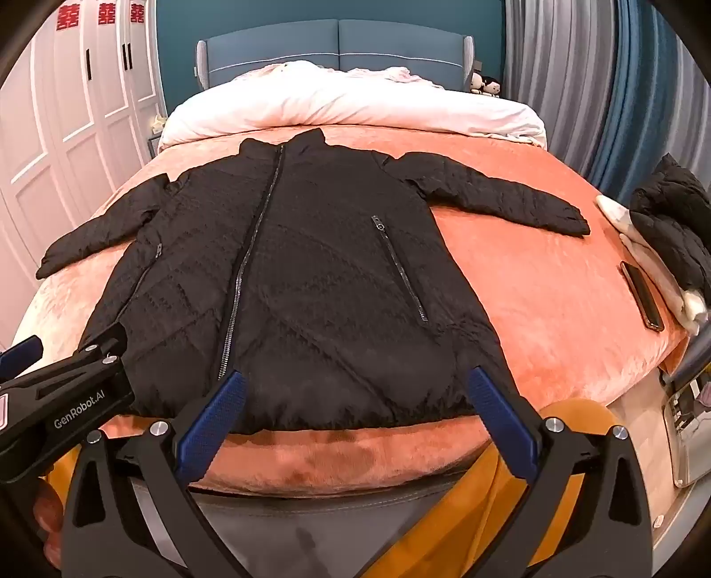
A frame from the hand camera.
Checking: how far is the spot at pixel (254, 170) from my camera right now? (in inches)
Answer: 18.5 inches
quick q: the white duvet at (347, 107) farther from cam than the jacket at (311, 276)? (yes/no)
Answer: yes
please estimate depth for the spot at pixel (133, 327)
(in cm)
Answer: 20.4 centimetres
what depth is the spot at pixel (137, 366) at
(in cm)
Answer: 17.7 centimetres
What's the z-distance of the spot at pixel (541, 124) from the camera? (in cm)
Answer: 83.8 centimetres
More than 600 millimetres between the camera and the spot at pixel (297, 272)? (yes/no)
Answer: no
